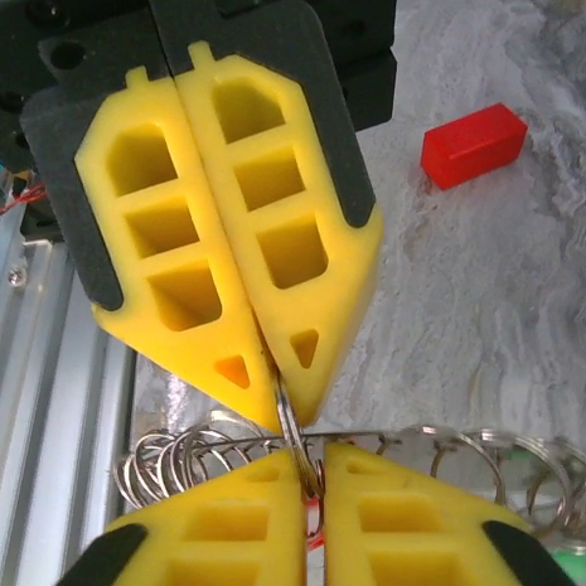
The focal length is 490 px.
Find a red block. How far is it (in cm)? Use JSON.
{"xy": [474, 145], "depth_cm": 30.6}
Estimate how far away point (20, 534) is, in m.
0.236
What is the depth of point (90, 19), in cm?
8.8
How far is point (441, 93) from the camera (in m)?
0.379
